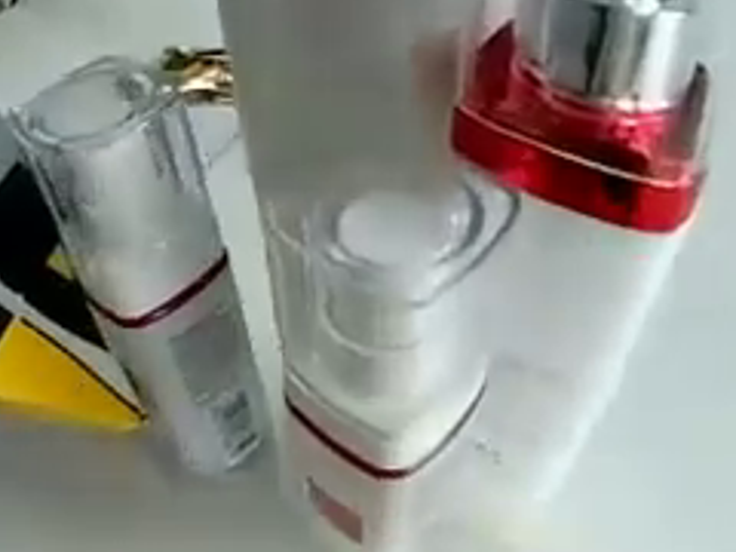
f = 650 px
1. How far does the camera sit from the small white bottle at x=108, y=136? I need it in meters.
0.104 meters
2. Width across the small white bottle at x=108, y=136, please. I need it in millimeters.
31 millimeters
